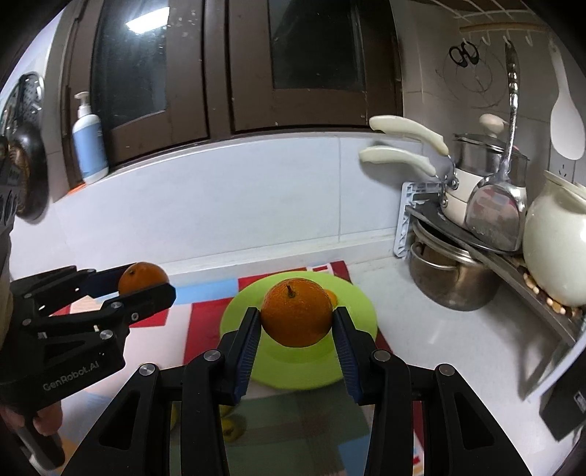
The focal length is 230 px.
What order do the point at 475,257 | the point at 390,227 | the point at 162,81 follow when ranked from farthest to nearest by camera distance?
the point at 390,227 → the point at 162,81 → the point at 475,257

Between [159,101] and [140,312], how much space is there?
401mm

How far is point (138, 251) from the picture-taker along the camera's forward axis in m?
0.354

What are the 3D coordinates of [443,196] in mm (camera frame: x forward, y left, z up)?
(304, -239, 90)

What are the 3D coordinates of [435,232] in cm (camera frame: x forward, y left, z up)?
(32.0, -22.8, 3.2)

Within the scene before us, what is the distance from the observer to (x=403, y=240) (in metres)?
0.422

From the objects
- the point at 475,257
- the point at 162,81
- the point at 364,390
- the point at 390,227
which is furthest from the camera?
the point at 390,227

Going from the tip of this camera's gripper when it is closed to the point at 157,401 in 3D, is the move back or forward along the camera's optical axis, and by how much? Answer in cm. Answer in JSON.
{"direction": "back", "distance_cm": 8.1}

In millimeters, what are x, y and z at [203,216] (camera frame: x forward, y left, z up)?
(355, 156, 59)

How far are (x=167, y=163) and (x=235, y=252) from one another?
198 mm

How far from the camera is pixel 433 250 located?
30.4cm

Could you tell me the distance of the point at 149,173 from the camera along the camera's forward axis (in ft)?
0.970

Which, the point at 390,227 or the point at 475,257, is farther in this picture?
the point at 390,227

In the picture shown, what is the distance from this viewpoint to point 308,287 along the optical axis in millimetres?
117

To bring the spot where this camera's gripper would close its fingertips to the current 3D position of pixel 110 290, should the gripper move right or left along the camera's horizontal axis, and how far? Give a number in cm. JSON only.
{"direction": "left", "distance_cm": 14.2}

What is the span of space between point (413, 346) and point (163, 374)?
0.307 meters

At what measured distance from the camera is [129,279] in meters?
0.122

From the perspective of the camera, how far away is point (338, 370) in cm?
23.4

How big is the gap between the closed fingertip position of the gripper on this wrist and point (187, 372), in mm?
78

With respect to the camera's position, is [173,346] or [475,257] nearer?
[475,257]

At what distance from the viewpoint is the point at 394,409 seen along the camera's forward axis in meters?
0.046

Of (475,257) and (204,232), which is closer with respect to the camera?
(475,257)

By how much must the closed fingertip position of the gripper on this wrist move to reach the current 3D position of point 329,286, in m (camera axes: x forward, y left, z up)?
(0.238, -0.054, -0.021)

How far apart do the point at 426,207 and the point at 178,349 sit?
47.0 cm

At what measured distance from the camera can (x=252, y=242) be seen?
1.307ft

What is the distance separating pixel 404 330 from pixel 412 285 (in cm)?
11.4

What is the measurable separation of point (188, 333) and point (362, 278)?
31.7cm
